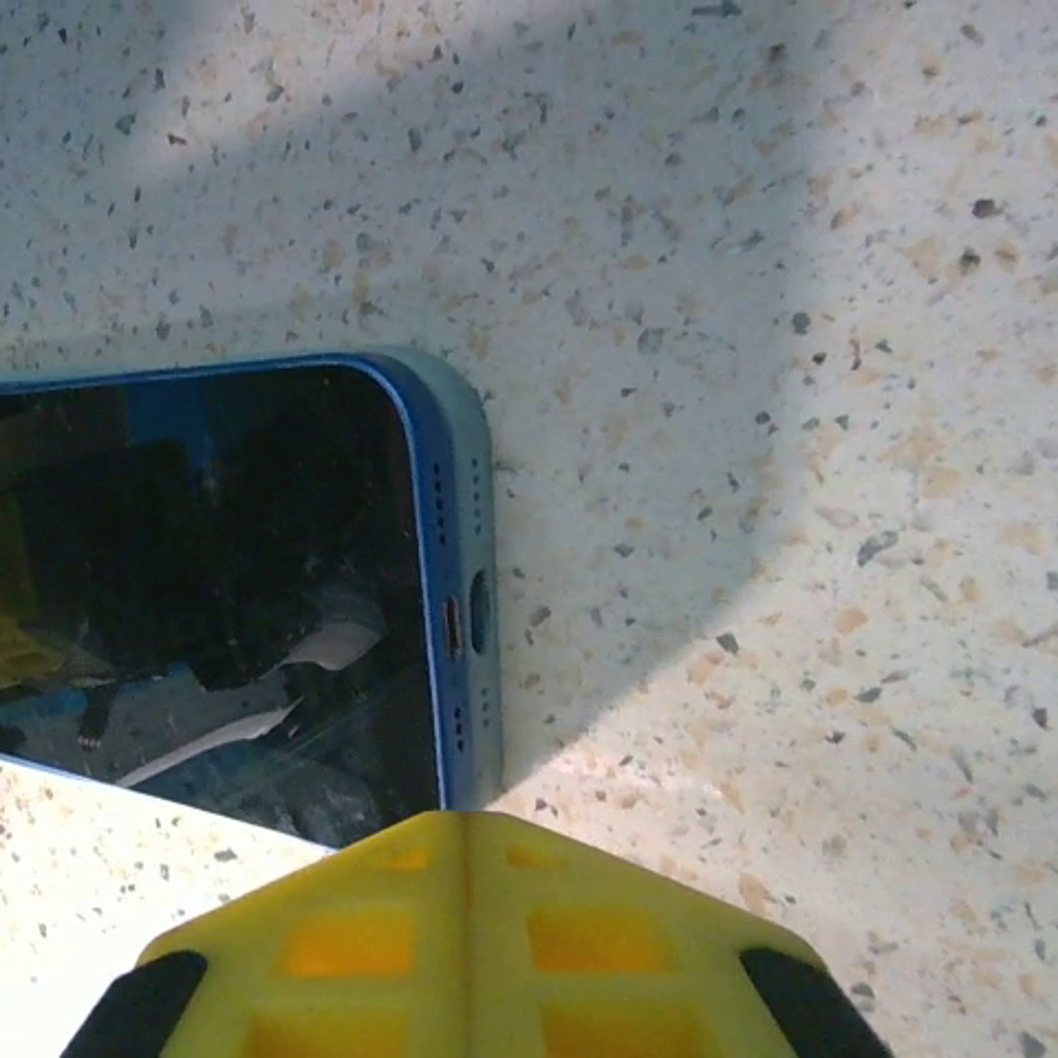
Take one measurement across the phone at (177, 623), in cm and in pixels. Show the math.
True size ≈ 7.2 cm
Edge pixels: (154, 374), (195, 804)
Size in pixels = √((195 − 154)² + (804 − 374)²) = 432 px
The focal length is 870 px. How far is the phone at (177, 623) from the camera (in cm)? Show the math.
Depth = focal length × true size ÷ size in pixels = 870 × 7.2 ÷ 432 = 14.5 cm
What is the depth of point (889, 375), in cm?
9.8
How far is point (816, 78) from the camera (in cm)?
9.6
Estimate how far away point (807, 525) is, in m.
0.10
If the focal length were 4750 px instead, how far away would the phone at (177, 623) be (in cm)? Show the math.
Depth = focal length × true size ÷ size in pixels = 4750 × 7.2 ÷ 432 = 79.2 cm
